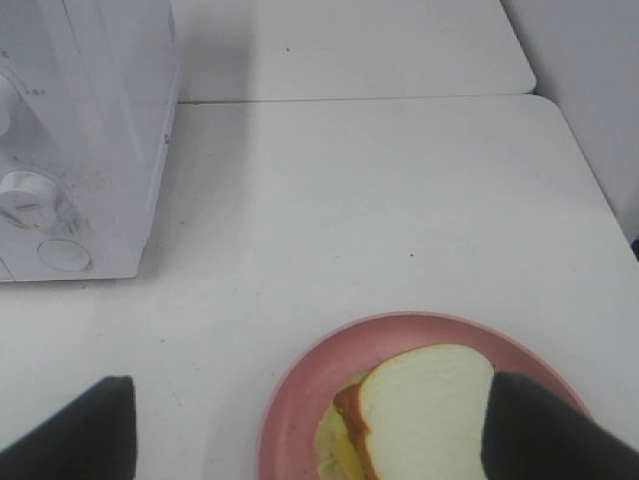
Determine if the microwave at (74, 72) is positioned left of the end effector. Answer yes or no.
Yes
What's the camera's distance to the pink plate at (293, 411)? In cm, please.
The depth is 38.7 cm.
Euclidean distance, fingertips → the sandwich at (424, 453)? In cm, please.
The gap is 23.0 cm.
How far do I need to slide sideways to line up with the pink plate at (293, 411)? In cm, please.
Approximately 0.7 cm left.
How much further along its pointing direction must the tool tip go to reach the level of the microwave at (74, 72)? In cm, please.
Still 25.2 cm.
